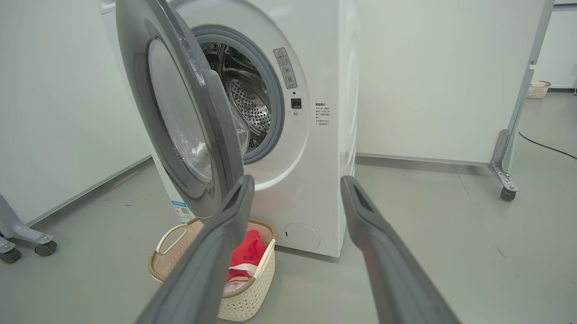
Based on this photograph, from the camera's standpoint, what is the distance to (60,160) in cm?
93.4

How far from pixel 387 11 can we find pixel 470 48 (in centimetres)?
32.2

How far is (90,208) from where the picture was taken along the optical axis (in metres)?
1.10

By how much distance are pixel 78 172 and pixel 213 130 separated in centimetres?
116.0

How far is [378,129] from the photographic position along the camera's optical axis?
98.2 cm

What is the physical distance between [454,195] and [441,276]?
1.388ft

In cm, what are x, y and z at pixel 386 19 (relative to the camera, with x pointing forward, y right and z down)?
(79.0, 37.1, -60.2)

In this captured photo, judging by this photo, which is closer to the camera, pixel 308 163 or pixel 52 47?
pixel 308 163

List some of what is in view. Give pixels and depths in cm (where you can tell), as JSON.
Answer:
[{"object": "door", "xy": [216, 135], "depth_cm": 26.9}, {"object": "steel drum", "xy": [248, 103]}]

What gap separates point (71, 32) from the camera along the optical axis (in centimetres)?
92.6

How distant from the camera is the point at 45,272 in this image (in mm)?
718

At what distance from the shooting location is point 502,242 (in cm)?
58.5

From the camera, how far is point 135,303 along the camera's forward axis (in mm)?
590

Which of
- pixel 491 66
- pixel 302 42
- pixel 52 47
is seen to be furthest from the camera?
pixel 52 47

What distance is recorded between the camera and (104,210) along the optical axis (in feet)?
3.46

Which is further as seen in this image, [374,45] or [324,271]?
[374,45]

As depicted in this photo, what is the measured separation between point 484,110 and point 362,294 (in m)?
0.84

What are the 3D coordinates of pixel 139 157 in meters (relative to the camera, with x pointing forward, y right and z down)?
(1.302, -0.881, -0.142)
